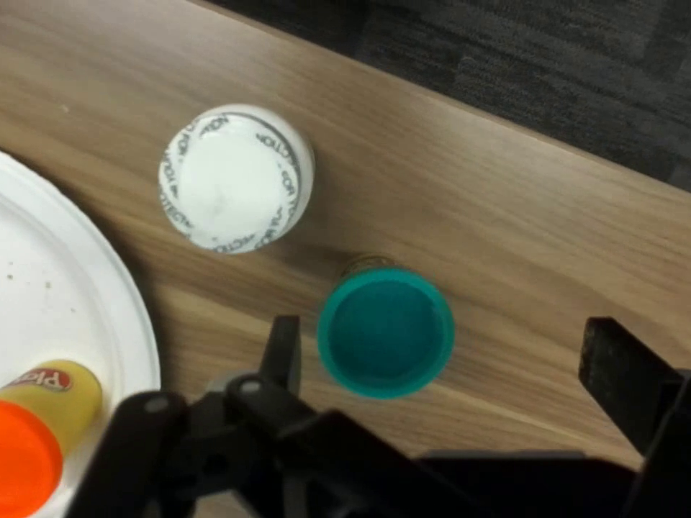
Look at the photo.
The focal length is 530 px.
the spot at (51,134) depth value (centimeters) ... 22.4
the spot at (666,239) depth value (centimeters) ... 24.6
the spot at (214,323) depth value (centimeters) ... 24.8
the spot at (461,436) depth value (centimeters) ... 26.8
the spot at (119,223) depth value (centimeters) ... 23.5
